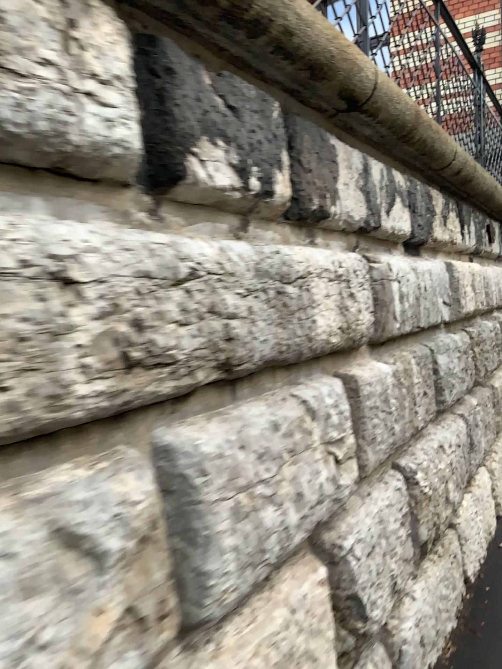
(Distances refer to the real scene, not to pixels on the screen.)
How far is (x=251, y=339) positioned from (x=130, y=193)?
43cm

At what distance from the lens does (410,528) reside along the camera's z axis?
7.28 ft

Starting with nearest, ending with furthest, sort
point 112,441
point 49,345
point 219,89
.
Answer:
point 49,345 → point 112,441 → point 219,89

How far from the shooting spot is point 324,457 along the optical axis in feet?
5.25

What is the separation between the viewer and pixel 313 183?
5.94ft

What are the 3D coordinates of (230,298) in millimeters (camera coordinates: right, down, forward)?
(-45, -66, 1270)

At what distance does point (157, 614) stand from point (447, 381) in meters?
2.36

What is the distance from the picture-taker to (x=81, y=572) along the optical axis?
0.83 m

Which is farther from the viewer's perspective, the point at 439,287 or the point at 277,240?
the point at 439,287

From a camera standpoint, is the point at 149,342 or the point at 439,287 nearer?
the point at 149,342

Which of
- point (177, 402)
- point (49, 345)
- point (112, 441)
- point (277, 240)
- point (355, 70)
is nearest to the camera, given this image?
point (49, 345)

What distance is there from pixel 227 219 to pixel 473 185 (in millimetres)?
2505

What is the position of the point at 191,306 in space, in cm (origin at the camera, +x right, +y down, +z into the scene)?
(-12, -4, 114)

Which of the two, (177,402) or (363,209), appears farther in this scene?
(363,209)

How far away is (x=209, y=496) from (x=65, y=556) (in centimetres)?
37

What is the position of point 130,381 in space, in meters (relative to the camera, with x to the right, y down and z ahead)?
(-0.21, 0.10, 1.00)

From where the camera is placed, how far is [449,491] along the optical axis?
276 centimetres

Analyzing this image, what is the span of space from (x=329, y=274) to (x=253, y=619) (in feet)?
3.26

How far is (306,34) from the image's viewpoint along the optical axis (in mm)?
1468

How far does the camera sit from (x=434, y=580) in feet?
7.86

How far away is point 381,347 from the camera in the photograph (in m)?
2.35

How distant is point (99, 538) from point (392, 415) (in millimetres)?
1541

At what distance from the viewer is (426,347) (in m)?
2.68
